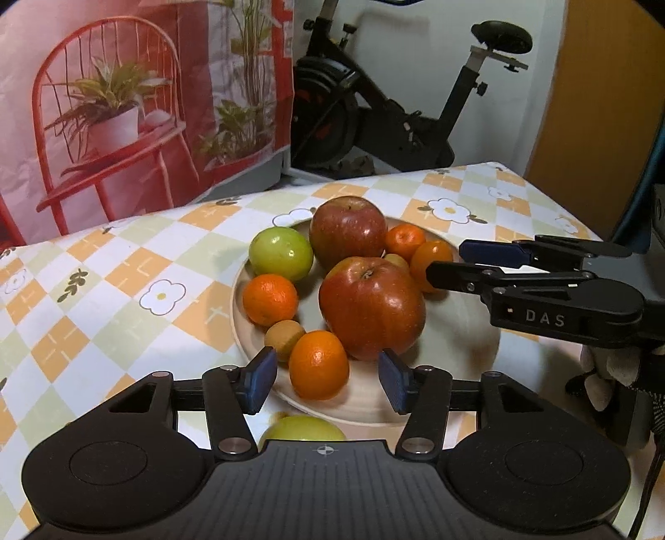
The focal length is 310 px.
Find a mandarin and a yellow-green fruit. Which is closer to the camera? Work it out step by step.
Mandarin: at (318, 364), depth: about 16.8 cm
Yellow-green fruit: at (301, 428), depth: about 13.2 cm
Compare the depths: 13.2 < 16.8
Answer: yellow-green fruit
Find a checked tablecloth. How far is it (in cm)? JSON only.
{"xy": [104, 290], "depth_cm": 24.0}
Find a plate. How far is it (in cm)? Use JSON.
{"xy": [443, 344], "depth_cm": 21.2}
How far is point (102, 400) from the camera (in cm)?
16.7
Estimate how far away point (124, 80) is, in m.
0.486
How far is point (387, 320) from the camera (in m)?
0.169
